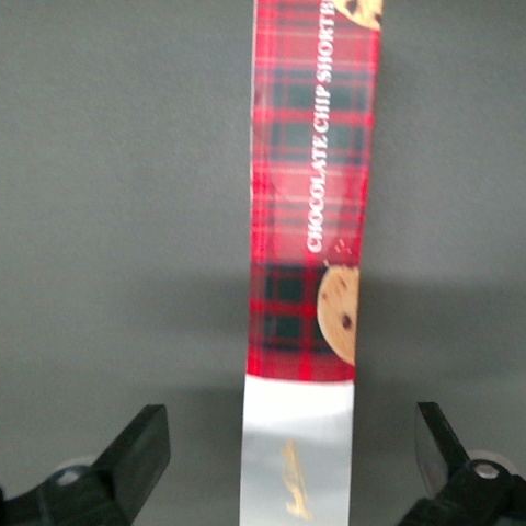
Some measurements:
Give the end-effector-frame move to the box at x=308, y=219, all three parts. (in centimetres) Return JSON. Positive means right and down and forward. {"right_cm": 1, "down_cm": -7, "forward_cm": -1}
